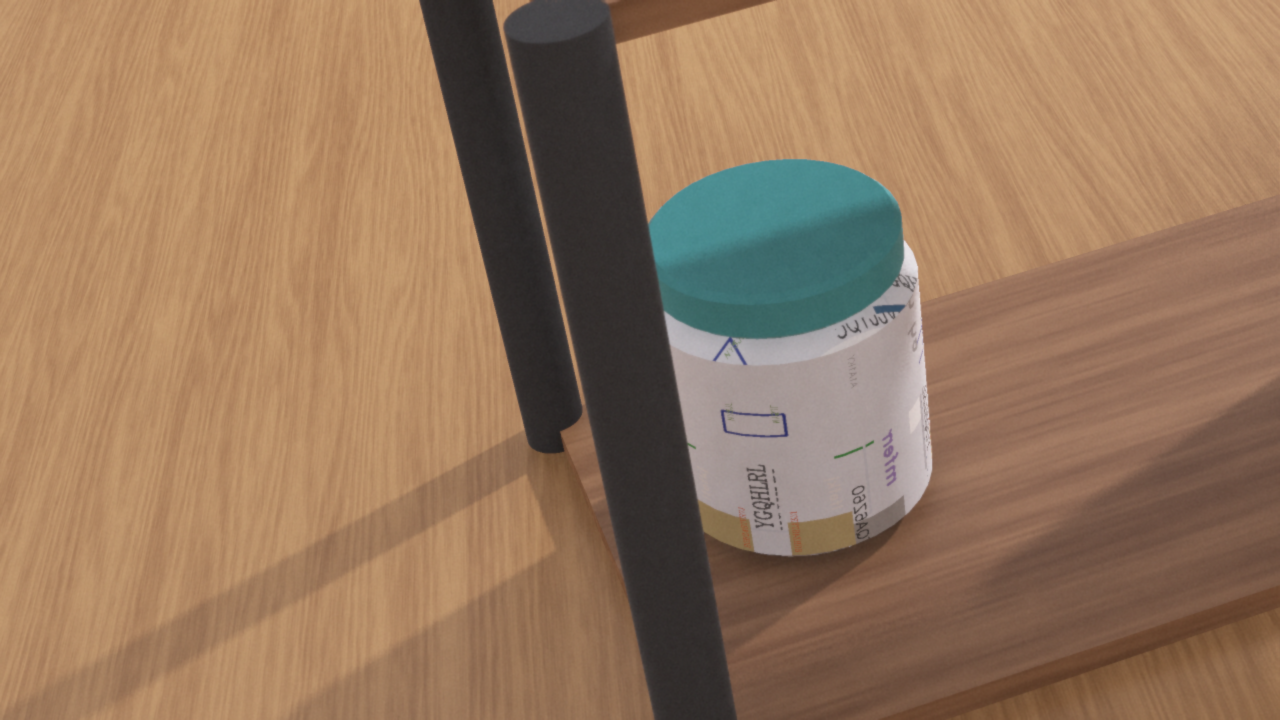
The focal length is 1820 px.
Any idea how far the spot at [37, 557] is from the jar at pixel [795, 354] (millimetres)? Roughly is fine. Leave out the unit.
282
Any idea how far the spot at [574, 600] is from the spot at [853, 524] (millimetres)? Roughly is fine. Leave out the unit.
90
Any idea how far the spot at [457, 127] is from the spot at [73, 11] (millimetres)? Roughly is fine. Leave out the unit.
528
Any idea how far the spot at [930, 247] is from the spot at [545, 561] (millimetres)? Roughly is fine. Leave out the unit.
205
Please report the distance between the lens and the jar at pixel [795, 354]. [millimetres] Roughly is fine. Leave out the unit.
496
